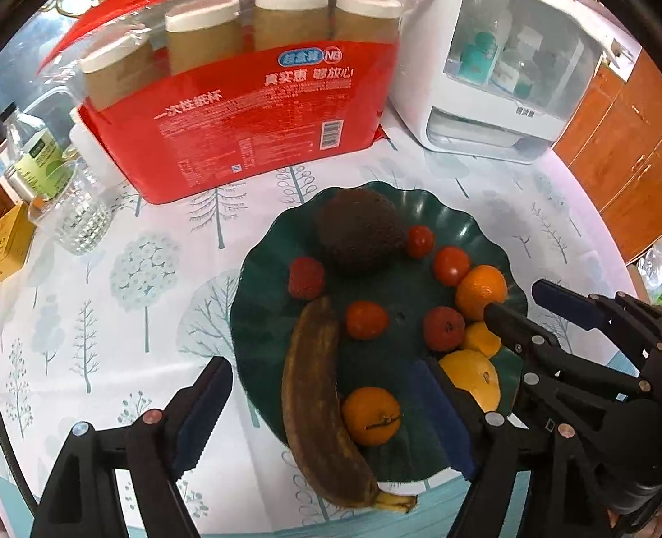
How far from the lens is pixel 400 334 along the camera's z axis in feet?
0.67

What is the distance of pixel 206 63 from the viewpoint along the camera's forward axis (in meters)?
0.14

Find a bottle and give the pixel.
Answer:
(36, 159)

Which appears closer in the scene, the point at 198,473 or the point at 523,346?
the point at 523,346

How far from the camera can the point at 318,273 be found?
0.649 feet

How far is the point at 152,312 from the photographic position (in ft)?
0.68

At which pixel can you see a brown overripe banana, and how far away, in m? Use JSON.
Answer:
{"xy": [318, 402], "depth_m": 0.144}

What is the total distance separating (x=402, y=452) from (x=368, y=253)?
14.5 centimetres

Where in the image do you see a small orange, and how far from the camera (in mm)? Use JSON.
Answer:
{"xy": [370, 416], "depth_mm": 149}

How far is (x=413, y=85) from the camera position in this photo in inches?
10.15

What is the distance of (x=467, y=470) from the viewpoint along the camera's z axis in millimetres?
58

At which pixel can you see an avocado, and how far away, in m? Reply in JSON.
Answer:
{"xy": [358, 229], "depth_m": 0.189}

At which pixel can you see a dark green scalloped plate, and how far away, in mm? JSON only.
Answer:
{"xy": [466, 222], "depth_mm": 238}

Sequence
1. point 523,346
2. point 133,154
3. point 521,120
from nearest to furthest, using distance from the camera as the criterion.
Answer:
point 523,346, point 133,154, point 521,120

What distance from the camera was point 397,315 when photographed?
0.699 ft

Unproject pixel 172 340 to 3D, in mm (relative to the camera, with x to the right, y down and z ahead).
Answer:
(-131, 57, 197)

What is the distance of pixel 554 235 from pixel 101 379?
53.6cm

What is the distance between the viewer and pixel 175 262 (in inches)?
9.05

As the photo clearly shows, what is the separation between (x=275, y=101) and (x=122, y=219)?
0.22 meters

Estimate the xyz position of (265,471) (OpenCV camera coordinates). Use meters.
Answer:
(-0.047, 0.146, 0.158)

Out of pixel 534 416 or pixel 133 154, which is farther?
pixel 133 154

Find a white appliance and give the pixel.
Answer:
[498,69]

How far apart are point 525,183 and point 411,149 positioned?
0.597 ft
